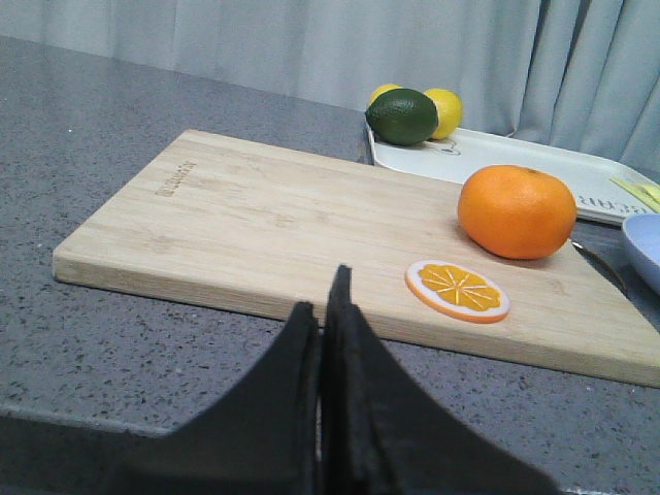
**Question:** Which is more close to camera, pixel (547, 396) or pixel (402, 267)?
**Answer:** Pixel (547, 396) is closest.

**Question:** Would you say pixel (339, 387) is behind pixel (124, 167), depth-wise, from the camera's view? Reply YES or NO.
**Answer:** NO

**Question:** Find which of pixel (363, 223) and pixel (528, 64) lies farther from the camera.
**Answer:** Pixel (528, 64) is further.

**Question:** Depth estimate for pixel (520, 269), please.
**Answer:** Around 33.4 centimetres.

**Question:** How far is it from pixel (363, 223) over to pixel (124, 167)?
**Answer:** Approximately 19.4 centimetres.

